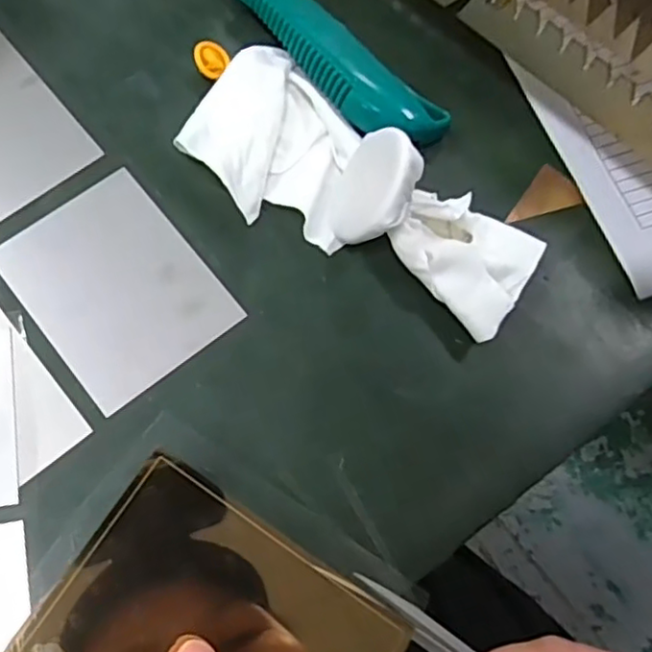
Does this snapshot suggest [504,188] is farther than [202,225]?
Yes

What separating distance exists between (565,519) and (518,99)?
835 millimetres

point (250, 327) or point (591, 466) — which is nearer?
point (250, 327)

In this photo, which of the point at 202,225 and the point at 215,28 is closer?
the point at 202,225

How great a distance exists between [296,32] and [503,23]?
101 millimetres

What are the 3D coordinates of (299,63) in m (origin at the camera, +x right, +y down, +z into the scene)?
(-0.015, -0.133, 0.336)

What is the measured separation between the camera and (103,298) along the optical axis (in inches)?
11.50

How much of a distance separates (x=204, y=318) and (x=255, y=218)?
0.06m

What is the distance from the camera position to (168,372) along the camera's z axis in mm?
287

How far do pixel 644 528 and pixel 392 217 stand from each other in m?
0.95

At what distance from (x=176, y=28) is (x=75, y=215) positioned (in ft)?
0.39

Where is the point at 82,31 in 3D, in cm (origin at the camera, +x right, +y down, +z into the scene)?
(-13.0, -15.7, 33.7)

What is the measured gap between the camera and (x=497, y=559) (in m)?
1.00

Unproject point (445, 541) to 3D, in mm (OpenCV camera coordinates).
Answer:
(51, 94, 285)

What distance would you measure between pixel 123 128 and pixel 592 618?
993mm

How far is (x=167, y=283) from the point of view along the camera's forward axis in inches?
11.83

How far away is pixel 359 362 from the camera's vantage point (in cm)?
30.4

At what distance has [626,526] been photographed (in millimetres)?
1044

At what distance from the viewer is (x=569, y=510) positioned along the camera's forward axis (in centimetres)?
104.2

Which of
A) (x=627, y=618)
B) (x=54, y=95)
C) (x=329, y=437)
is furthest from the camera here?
(x=627, y=618)

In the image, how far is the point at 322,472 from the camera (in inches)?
11.15

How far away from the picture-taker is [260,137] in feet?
1.03

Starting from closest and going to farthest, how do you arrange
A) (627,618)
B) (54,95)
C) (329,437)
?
1. (329,437)
2. (54,95)
3. (627,618)
